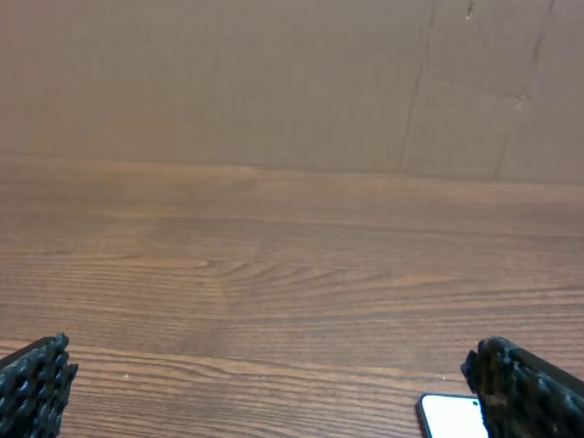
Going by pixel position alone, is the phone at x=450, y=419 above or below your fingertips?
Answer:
below
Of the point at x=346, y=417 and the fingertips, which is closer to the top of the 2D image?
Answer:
the fingertips
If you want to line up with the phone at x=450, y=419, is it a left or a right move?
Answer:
right
